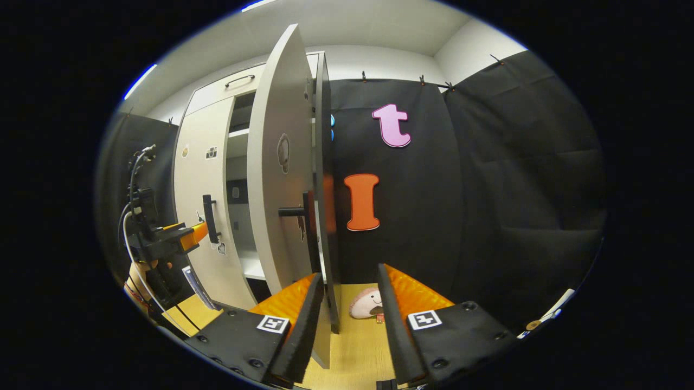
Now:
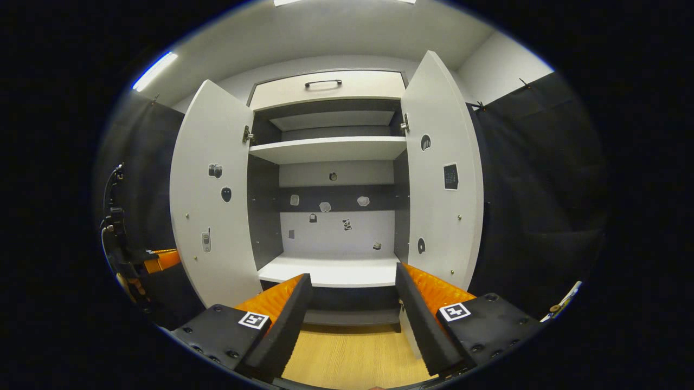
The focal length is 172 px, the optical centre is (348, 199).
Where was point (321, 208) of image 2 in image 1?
hidden
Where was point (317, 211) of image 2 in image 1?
hidden
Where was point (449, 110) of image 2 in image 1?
[282, 80]
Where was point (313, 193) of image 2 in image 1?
hidden
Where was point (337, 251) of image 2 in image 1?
hidden
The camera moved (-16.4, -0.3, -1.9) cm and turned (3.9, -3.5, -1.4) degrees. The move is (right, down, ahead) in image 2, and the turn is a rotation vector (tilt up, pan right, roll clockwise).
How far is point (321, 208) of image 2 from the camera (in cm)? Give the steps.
Same point in image 1: hidden, so can't triangulate
Depth by eye ~ 52.7 cm
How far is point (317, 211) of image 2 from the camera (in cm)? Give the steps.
Same point in image 1: hidden, so can't triangulate
Depth by eye ~ 52.7 cm
